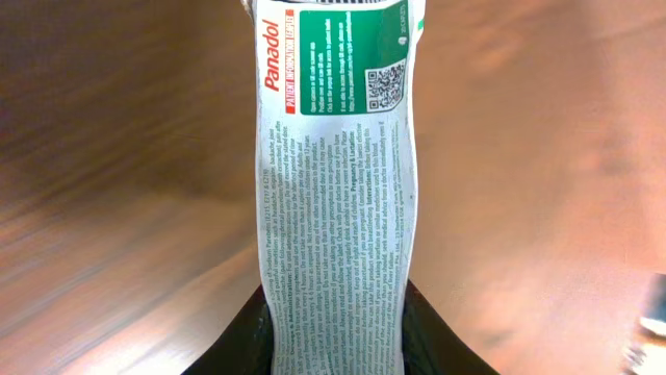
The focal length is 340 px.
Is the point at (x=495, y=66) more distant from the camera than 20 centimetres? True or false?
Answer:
True.
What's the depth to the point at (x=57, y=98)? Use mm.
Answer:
Relative to the camera, the point at (x=57, y=98) sits at a depth of 147 millimetres.
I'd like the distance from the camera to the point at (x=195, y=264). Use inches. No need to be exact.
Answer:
From the lens, the point at (x=195, y=264) is about 7 inches away.
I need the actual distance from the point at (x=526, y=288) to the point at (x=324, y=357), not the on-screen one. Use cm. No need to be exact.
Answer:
The distance separating the point at (x=526, y=288) and the point at (x=324, y=357) is roughly 33 centimetres.
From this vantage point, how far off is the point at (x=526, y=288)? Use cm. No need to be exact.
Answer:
Seen from the camera, the point at (x=526, y=288) lies at a depth of 33 centimetres.
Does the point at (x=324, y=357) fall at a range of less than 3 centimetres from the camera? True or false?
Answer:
False.
